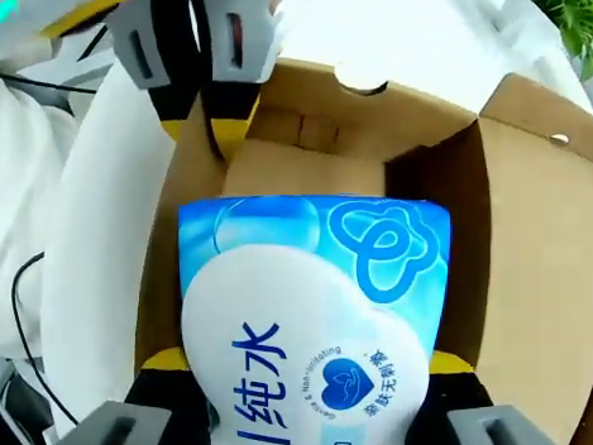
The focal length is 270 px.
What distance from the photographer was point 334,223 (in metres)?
0.08

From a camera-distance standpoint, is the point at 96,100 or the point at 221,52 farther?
the point at 96,100

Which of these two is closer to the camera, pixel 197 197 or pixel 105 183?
pixel 197 197

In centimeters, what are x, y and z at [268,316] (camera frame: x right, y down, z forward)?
(-0.7, 2.5, 6.6)

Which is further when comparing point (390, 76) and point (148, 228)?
point (148, 228)

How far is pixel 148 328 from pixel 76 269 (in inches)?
5.60

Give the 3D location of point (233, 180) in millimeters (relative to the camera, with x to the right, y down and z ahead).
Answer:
(-47, -31, 191)

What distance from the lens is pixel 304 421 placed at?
0.06 metres

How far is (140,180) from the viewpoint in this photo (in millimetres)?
187

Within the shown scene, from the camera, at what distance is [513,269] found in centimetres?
10.1

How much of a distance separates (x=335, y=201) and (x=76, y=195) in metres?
0.23

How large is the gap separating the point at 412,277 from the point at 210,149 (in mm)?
124

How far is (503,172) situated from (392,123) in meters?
0.07

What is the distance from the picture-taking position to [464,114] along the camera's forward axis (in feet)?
0.40

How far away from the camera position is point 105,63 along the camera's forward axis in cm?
28.8

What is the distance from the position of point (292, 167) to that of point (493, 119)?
0.15m

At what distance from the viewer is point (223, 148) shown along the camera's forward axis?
143mm

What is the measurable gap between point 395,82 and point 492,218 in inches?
3.41

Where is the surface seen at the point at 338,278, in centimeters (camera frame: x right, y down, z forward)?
(1.1, 1.4, 6.7)

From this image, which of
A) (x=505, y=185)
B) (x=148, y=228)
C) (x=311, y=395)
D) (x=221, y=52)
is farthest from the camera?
(x=148, y=228)

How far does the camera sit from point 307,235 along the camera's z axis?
7.9cm

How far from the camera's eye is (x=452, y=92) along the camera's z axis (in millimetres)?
118

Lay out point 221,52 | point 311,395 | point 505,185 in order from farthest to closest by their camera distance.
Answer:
point 505,185 → point 221,52 → point 311,395
